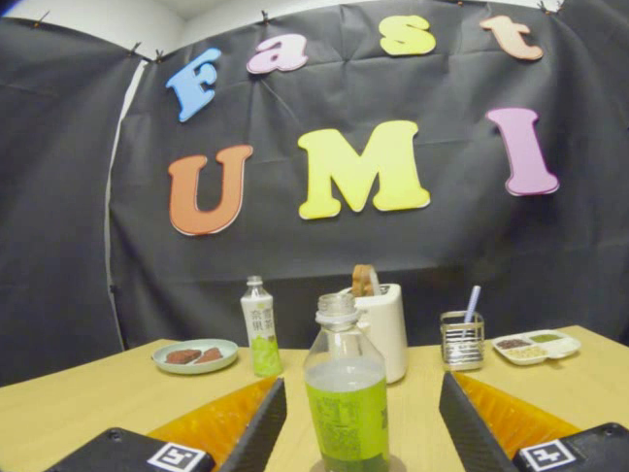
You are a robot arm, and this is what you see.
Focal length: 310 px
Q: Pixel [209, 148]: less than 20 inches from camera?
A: No
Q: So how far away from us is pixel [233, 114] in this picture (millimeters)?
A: 935 millimeters
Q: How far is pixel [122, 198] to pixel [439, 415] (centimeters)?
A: 115.9 centimeters
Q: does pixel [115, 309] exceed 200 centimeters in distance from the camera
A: No
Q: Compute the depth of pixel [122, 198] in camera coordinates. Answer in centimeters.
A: 97.1 centimeters
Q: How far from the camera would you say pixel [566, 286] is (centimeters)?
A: 58.7 centimeters
